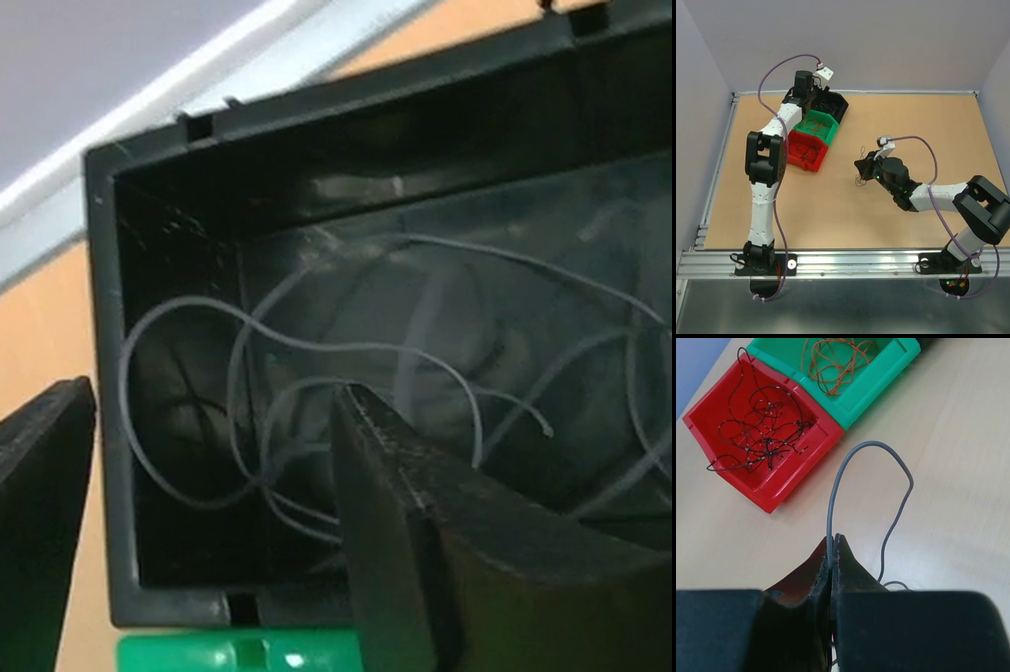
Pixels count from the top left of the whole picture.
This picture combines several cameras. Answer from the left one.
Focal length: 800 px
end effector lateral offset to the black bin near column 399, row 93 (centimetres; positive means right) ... 4
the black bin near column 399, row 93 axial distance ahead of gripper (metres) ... 0.07
